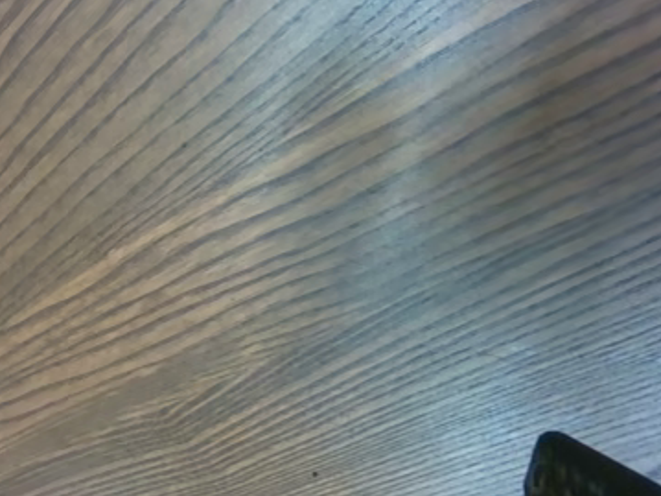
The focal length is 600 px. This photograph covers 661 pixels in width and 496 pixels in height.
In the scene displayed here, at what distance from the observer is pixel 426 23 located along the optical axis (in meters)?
0.189

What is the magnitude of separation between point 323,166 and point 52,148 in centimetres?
11.4

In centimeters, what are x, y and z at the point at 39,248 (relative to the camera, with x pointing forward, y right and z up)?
(25.2, -13.0, 0.0)

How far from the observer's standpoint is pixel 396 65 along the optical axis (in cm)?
19.5

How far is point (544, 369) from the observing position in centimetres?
22.2

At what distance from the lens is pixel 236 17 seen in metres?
0.199

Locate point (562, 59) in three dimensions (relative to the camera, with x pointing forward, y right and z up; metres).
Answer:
(0.186, 0.067, 0.055)

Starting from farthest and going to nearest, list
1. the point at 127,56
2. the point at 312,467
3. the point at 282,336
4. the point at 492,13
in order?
the point at 312,467 → the point at 282,336 → the point at 127,56 → the point at 492,13

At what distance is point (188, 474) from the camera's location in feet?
0.916

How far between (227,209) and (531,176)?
0.105m

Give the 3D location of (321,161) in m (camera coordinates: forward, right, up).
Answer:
(0.211, -0.004, 0.030)

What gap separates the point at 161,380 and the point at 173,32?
0.491 ft

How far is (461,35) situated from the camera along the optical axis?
0.618 feet

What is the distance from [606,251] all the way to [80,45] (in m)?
0.197

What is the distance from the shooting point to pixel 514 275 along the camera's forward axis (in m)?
0.212

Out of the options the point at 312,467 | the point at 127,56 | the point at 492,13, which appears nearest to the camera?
the point at 492,13

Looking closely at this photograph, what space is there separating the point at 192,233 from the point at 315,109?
0.229 feet

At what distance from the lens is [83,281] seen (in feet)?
0.828

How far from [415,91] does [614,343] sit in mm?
107

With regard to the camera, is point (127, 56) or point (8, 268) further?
point (8, 268)

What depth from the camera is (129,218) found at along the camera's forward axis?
0.236 meters

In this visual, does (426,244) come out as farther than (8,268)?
No

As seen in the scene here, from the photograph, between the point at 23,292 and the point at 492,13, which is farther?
the point at 23,292
